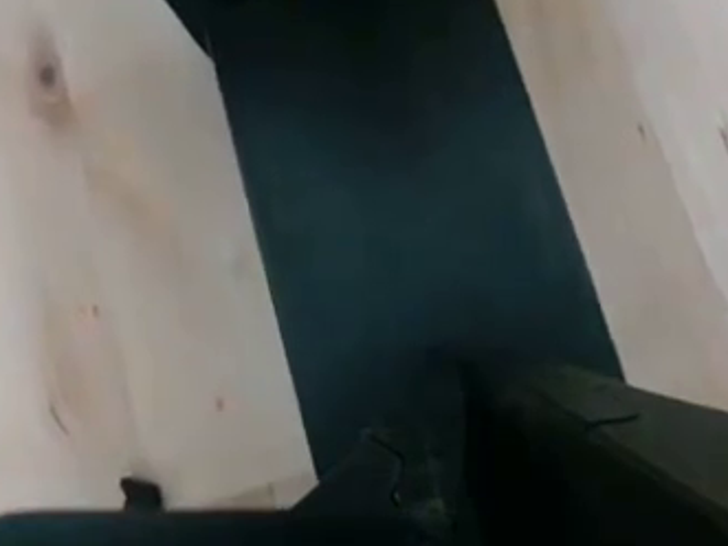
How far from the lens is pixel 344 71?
121mm

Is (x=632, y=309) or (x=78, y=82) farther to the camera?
(x=78, y=82)

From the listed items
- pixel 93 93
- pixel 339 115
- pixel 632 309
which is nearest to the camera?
pixel 339 115

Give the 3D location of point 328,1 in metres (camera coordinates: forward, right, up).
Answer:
(0.125, -0.006, 0.048)

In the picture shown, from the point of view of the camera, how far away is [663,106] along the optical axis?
6.39 inches

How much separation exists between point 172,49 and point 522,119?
10.2cm

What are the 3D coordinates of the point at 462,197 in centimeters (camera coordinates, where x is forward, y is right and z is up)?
(11.4, 1.6, 1.2)

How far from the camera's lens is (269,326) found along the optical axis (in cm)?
16.5

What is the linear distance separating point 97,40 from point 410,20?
0.097 metres

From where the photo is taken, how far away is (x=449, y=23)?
12.1cm

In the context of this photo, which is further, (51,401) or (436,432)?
(51,401)

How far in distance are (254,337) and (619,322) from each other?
0.082m

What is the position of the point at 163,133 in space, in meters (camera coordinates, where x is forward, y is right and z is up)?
(0.175, -0.049, 0.034)

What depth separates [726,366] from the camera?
0.153 meters

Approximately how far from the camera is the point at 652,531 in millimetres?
53

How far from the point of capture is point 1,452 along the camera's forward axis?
0.168m

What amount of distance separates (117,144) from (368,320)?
9.7 centimetres

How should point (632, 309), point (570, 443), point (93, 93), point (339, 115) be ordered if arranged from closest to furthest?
point (570, 443)
point (339, 115)
point (632, 309)
point (93, 93)

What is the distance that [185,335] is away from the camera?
167mm

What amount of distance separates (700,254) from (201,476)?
122 millimetres

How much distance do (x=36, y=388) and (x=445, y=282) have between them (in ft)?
0.358

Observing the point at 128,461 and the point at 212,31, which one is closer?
the point at 212,31

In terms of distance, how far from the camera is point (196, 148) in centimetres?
17.3
